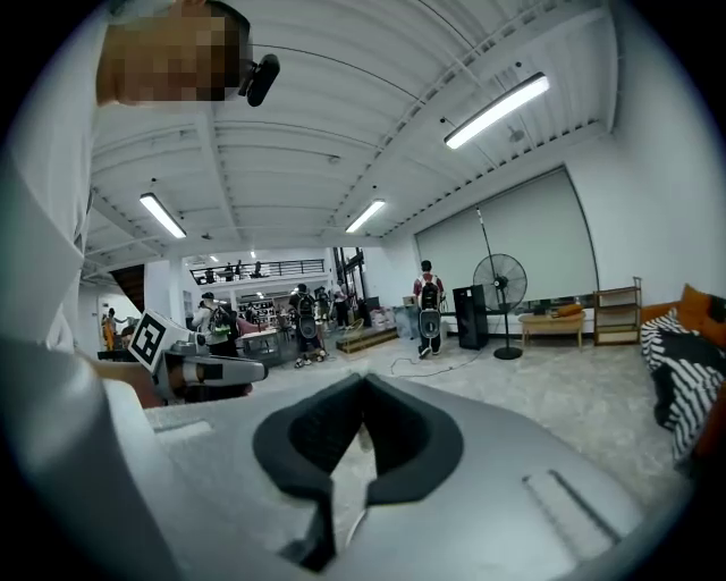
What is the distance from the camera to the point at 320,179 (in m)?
2.193

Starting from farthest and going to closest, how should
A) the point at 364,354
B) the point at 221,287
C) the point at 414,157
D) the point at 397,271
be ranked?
the point at 221,287 → the point at 397,271 → the point at 364,354 → the point at 414,157

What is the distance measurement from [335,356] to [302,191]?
126.58 inches

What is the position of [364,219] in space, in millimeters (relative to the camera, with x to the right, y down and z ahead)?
(-20, -1271, 2999)

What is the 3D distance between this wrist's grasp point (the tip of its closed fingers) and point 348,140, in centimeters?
230.2

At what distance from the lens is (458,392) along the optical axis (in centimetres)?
154.2

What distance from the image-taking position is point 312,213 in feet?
10.088

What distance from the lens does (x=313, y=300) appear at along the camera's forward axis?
3358mm

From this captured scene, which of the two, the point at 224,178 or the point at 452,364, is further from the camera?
the point at 452,364

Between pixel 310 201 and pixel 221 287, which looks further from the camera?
pixel 221 287

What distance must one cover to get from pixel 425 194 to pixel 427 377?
3.231m

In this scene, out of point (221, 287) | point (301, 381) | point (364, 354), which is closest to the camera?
point (301, 381)

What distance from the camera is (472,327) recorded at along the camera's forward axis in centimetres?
250.2

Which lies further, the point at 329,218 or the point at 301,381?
the point at 329,218

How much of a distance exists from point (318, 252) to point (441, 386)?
330.12 inches

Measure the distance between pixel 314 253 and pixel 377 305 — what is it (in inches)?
201.93

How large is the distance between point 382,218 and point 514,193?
9.112 feet

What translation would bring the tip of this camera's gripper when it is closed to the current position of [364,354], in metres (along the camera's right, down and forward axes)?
(-0.016, 1.307, 3.286)

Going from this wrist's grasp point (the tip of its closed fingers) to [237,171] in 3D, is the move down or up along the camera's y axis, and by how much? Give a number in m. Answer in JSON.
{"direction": "up", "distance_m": 1.502}

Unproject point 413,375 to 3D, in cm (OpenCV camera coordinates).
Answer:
(66.1, 119.7, 217.6)

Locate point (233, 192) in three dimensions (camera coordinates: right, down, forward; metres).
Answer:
(-1.889, -1.376, 1.875)

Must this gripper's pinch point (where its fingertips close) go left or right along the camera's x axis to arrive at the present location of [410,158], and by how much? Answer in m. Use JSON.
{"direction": "right", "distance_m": 0.623}

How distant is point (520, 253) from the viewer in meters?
2.363

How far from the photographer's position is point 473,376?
68.97 inches

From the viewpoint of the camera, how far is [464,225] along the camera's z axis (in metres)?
3.199

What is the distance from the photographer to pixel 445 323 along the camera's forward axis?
139.37 inches

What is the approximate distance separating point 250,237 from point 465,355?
4.783 m
